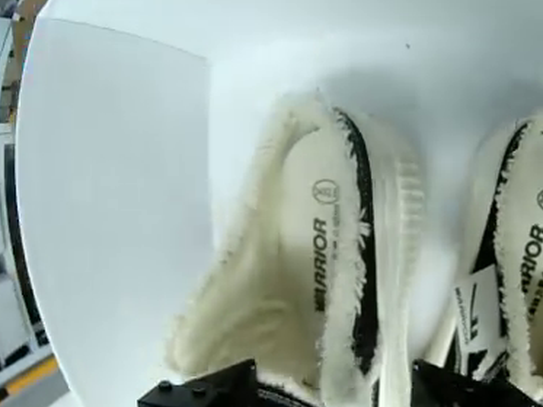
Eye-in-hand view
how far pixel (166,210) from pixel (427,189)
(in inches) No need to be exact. Estimated: 6 inches.
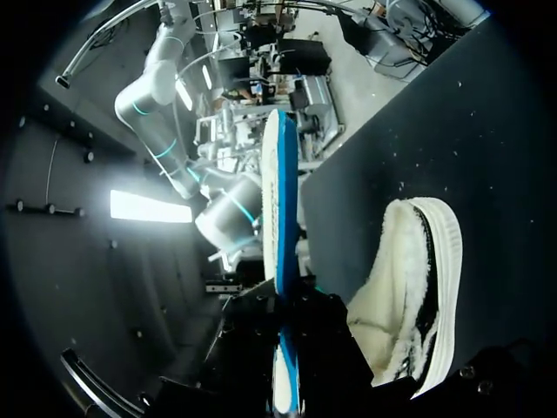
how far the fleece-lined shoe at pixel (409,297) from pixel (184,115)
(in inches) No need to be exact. Estimated: 204 inches.
